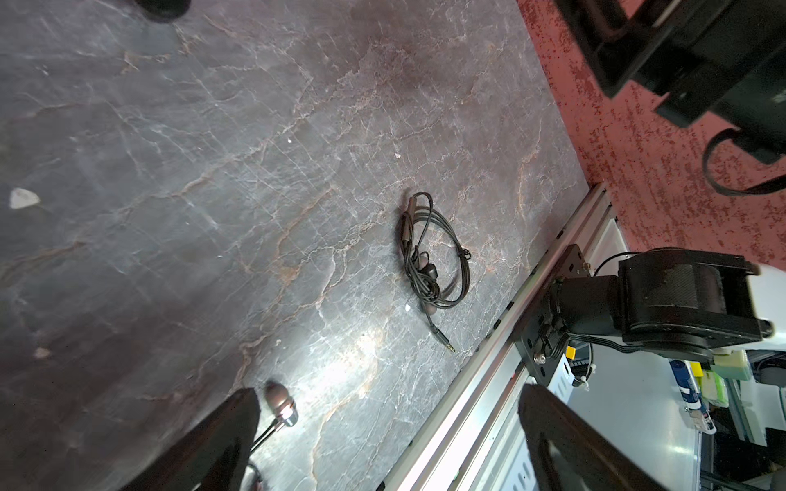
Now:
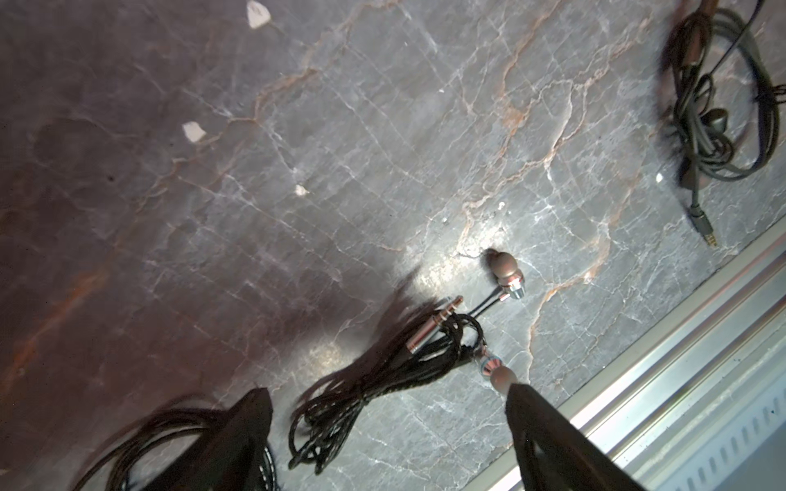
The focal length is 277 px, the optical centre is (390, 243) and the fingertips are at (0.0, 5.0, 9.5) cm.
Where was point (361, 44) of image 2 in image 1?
[141, 223]
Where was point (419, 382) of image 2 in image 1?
out of view
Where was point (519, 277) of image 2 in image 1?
[290, 405]
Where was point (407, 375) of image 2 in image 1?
out of view
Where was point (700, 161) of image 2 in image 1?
[424, 297]
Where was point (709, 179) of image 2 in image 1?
[435, 307]
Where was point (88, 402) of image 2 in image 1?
out of view
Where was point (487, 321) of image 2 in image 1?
[266, 454]
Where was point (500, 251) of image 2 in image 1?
[276, 382]
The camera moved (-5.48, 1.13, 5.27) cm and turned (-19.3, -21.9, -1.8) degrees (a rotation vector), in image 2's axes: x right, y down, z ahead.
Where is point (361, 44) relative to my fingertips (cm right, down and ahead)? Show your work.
In image 1: (141, 223)
Lens distortion: small, but non-square pixels can throw off triangulation
Depth by eye: about 11.5 cm
Right of the camera: about -1.2 cm
Down from the camera: about -7.8 cm
Offset = (right, down, depth) - fingertips = (-1.2, -7.8, 11.5) - (0.0, 5.0, 9.5) = (-1.2, -12.8, 2.0) cm
Would the fingertips close on that exact spot? no
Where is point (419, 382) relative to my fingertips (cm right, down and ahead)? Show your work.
In image 1: out of view, so can't triangulate
Depth by eye: about 13.4 cm
Right of the camera: about 1.4 cm
Down from the camera: about 6.3 cm
Offset = (right, down, depth) - fingertips = (1.4, 6.3, 13.4) - (0.0, 5.0, 9.5) = (1.4, 1.3, 3.9) cm
Would the fingertips close on that exact spot? no
